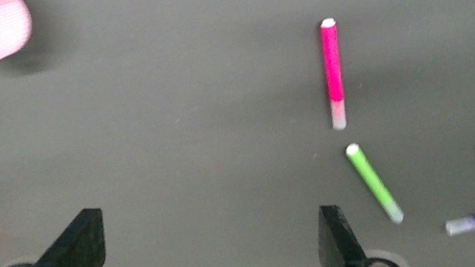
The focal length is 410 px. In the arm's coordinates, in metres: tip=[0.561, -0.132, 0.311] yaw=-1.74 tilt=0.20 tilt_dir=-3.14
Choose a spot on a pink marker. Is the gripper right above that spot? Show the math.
Pink marker: pixel (329, 26)
Spot straight below the gripper: (219, 62)
Offset right in the picture ≈ 0.122 m
Offset up in the picture ≈ 0.039 m
Picture right, in the arm's axes = (cos(yaw), sin(yaw)) = (cos(-1.74), sin(-1.74)) = (-0.168, -0.986)
Picture up, in the arm's axes = (-sin(yaw), cos(yaw)) = (0.986, -0.168)
Move = offset right × picture right + offset up × picture up = 0.122 × (-0.168, -0.986) + 0.039 × (0.986, -0.168) = (0.018, -0.127) m
New position = tip + move = (0.561, -0.132) + (0.018, -0.127) = (0.579, -0.259) m
Length of the move = √(0.018² + (-0.127)²) = 0.128 m
Lined up (within 0.02 m)? 0.128 ≥ 0.02, so no
